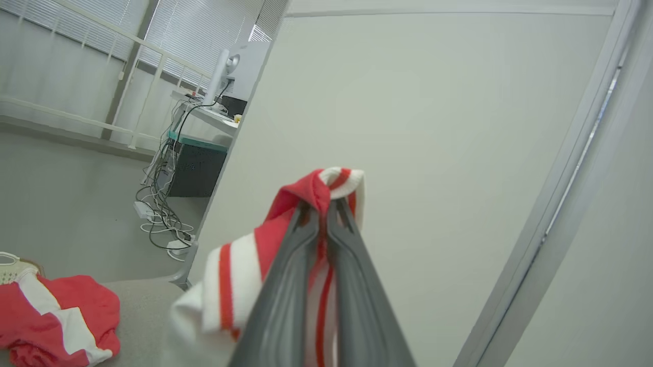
Where along the depth axis is the point at (483, 62), counting from the camera?
~43.5 centimeters
Could you estimate how far the point at (130, 193) is from the camera?
~168.1 centimeters
Is the point at (465, 36) located more distant from the camera compared to the point at (540, 205)? Reply YES or NO.
YES
What distance separates the point at (491, 272) from the camera?
~38.1 centimeters
Relative to the camera, is the point at (500, 90) farther off than the point at (537, 230)? Reply YES or NO.
YES
